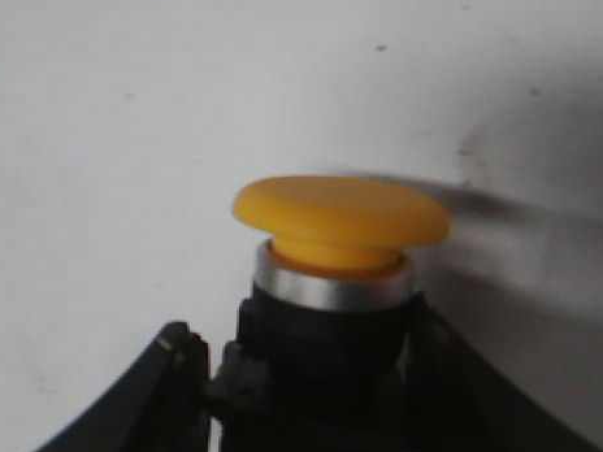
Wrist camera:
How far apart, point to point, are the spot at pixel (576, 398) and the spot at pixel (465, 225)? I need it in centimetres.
4.2 centimetres.
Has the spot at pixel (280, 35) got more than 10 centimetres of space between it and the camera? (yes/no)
Yes.
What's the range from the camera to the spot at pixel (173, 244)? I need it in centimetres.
16.9 centimetres.
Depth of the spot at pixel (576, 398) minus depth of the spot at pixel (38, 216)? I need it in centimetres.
-4.9 centimetres.
